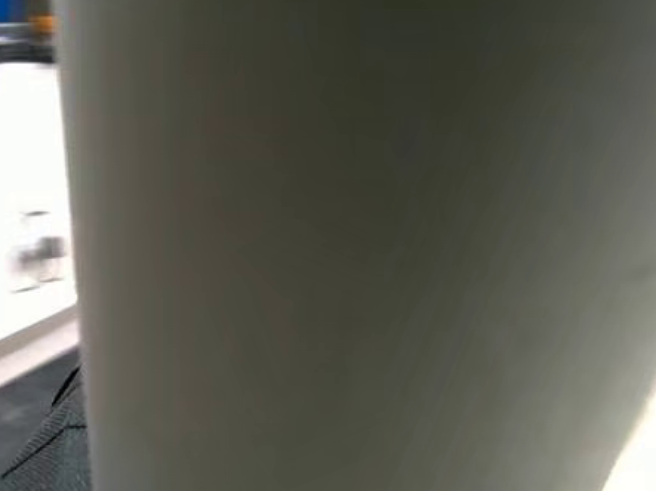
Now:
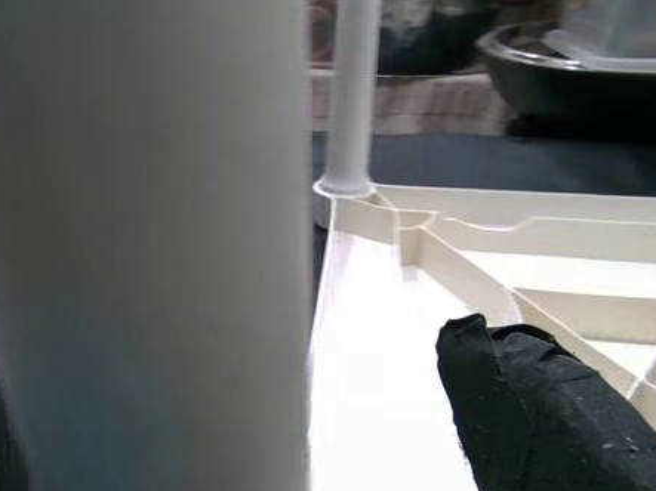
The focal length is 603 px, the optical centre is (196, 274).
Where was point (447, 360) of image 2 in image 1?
on the gripper
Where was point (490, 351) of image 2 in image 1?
on the gripper
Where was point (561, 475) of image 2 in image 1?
out of view
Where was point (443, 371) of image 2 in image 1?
on the gripper
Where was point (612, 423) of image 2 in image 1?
on the gripper
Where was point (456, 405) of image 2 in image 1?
on the gripper
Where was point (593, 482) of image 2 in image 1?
out of view
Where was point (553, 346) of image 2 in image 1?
on the gripper
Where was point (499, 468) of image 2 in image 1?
on the gripper
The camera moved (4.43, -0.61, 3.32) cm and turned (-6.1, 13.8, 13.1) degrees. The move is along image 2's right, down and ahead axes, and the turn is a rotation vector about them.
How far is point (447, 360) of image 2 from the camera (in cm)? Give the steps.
Same point in image 1: it moves with the camera, so can't triangulate
Depth by eye ≈ 9.7 cm
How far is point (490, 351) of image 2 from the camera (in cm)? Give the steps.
Same point in image 1: it moves with the camera, so can't triangulate
Depth by eye ≈ 8.5 cm
